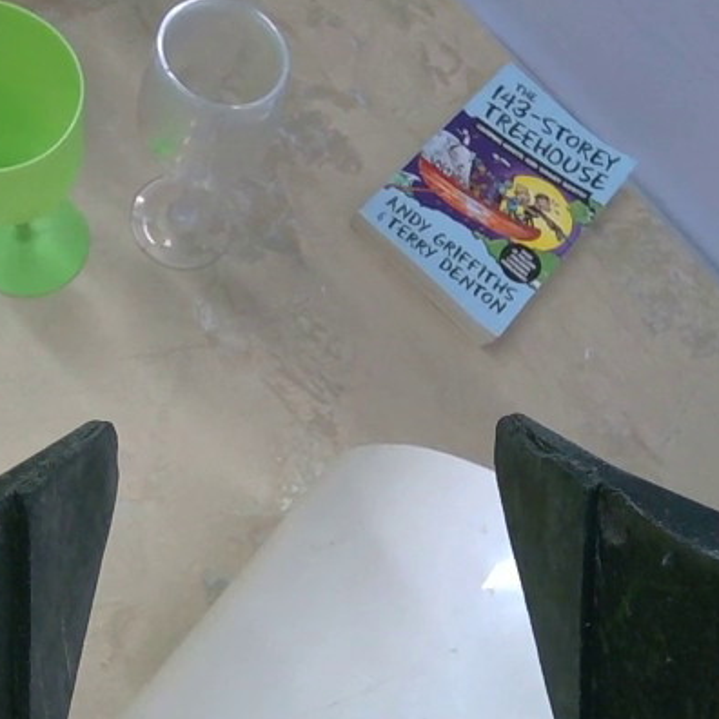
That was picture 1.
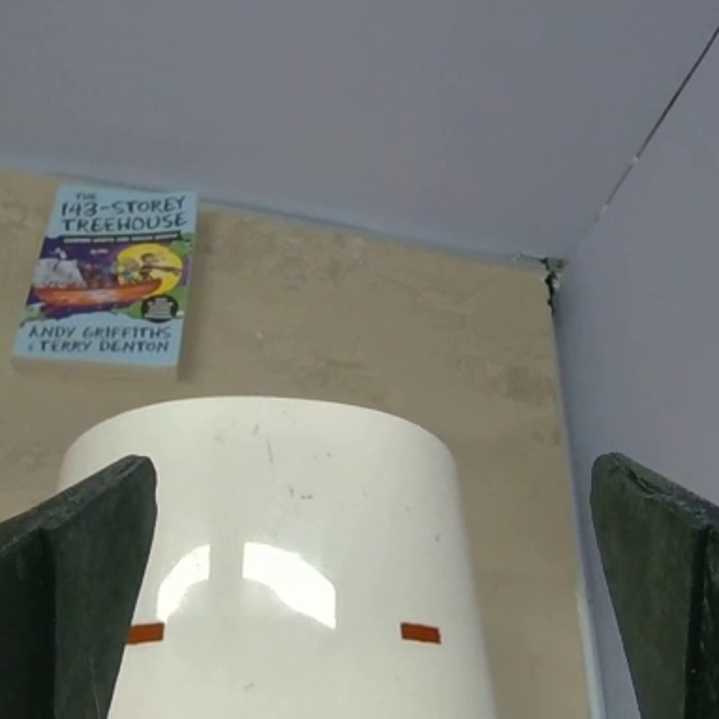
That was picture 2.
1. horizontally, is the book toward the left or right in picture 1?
right
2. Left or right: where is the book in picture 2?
left
